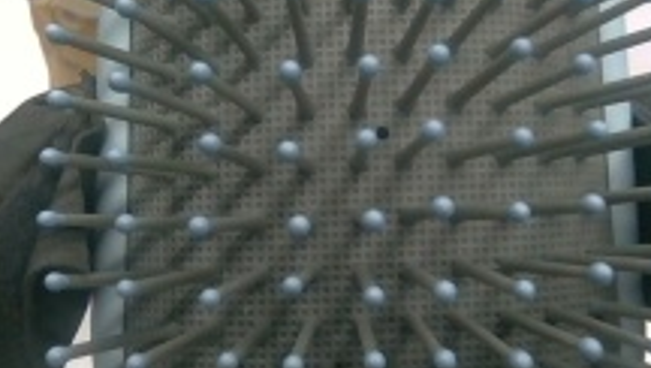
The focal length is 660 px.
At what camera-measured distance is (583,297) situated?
92 millimetres

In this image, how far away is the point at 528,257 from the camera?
91 millimetres

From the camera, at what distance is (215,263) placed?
0.09 m

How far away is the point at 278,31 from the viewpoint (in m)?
0.09

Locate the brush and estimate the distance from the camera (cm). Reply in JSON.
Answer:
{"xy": [366, 185], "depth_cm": 9.0}

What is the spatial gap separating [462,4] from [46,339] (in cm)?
7.1

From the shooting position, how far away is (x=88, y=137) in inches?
3.45

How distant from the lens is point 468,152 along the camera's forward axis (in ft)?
0.29

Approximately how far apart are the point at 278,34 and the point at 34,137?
0.04 metres

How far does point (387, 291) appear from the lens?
9.0 centimetres

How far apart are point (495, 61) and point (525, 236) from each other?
2.5 cm

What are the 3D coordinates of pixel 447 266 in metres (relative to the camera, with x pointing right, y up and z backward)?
(0.017, -0.011, -0.091)

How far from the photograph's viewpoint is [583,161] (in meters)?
0.10

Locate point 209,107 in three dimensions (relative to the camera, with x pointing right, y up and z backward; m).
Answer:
(-0.016, 0.011, -0.090)

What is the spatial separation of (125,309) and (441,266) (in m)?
0.04
